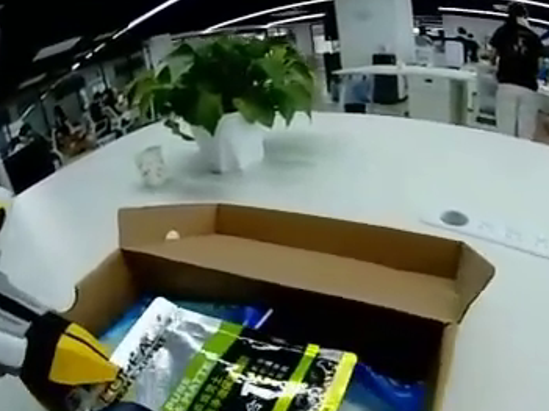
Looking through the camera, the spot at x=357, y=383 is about 16.5 centimetres away.
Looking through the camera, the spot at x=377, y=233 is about 32.0 centimetres away.
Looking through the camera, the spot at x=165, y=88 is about 58.2 centimetres away.
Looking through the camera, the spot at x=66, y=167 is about 129.8 centimetres away.
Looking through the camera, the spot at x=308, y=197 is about 52.2 centimetres away.
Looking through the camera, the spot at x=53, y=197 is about 89.8 centimetres away.
